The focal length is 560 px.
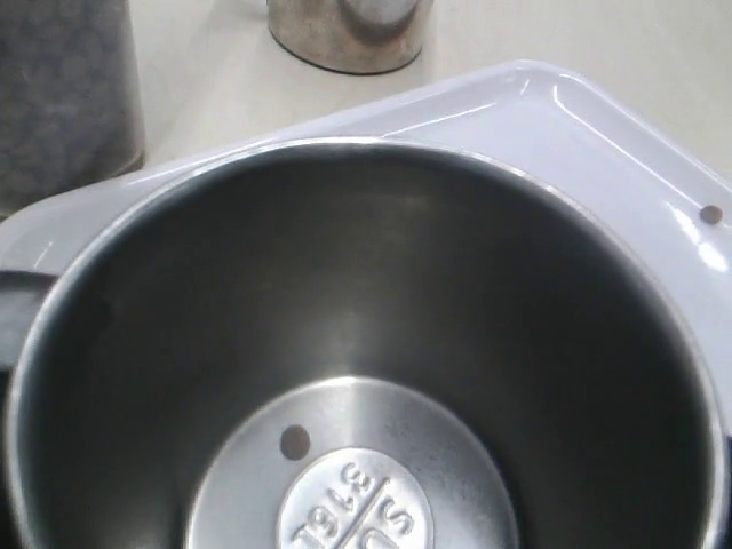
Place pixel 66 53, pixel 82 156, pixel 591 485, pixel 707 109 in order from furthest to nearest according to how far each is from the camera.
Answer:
pixel 707 109 → pixel 82 156 → pixel 66 53 → pixel 591 485

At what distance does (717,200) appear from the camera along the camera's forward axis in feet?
0.764

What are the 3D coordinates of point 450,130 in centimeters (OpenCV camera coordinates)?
(3.7, -5.0, 24.0)

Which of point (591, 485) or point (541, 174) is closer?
point (591, 485)

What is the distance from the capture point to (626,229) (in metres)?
0.218

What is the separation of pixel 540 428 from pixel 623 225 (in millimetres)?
152

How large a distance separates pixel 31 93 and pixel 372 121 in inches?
4.71

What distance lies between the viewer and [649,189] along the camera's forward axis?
0.771 ft

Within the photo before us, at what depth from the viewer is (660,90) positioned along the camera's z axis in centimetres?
28.9

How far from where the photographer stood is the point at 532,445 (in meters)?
0.093

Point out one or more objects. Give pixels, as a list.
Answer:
- single kibble pellet [295, 442]
- mug [378, 287]

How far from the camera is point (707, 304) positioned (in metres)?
0.200

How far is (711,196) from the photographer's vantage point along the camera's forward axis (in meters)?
0.234

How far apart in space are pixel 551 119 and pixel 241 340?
0.196 m

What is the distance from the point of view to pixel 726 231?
0.226 meters

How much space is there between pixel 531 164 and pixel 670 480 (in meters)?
0.183

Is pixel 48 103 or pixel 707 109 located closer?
pixel 48 103

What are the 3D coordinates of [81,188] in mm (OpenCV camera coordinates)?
(-87, -19, 175)
